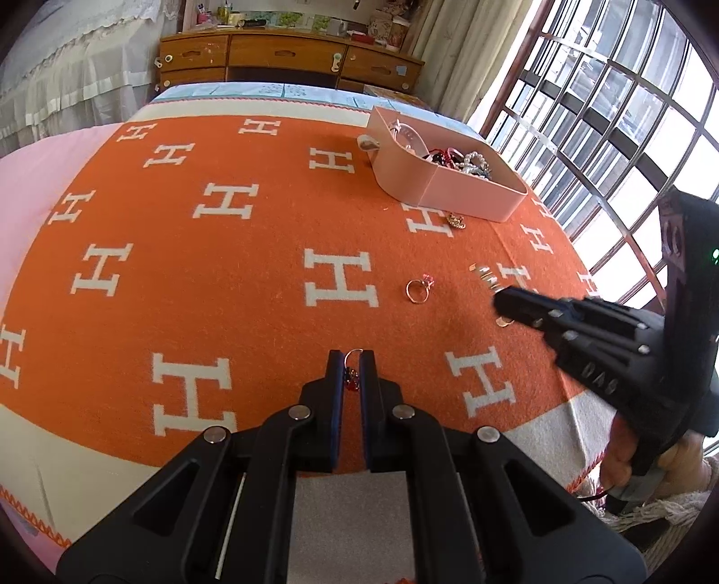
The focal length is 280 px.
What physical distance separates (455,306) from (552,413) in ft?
0.396

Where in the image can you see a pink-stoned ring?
[419, 289]

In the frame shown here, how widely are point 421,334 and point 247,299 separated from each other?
107 millimetres

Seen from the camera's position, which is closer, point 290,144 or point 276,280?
point 276,280

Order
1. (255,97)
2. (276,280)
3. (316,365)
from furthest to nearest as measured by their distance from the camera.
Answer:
(255,97) > (276,280) > (316,365)

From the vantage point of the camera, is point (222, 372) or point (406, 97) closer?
point (222, 372)

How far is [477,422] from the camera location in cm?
13.8

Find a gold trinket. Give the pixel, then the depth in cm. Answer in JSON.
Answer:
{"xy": [456, 221], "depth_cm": 24.4}

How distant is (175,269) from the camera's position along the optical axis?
0.488 ft

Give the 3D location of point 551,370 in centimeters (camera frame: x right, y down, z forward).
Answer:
(16.4, 7.3, 17.4)

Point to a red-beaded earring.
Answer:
[352, 376]

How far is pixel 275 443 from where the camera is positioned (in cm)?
6.2

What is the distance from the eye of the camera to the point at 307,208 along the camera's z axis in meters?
0.208

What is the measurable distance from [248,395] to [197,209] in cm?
14.3

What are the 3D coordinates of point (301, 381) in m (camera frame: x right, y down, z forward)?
(-0.026, 0.051, 0.132)

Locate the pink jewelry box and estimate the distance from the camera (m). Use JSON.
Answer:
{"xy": [443, 178], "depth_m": 0.222}

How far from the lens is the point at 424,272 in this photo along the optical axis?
0.649 ft

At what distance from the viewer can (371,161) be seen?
0.274 m

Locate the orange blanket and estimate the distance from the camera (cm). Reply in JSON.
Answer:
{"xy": [252, 288], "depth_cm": 15.6}

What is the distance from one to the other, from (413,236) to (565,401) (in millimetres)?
194

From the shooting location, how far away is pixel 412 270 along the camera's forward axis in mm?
196

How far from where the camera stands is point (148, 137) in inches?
8.92
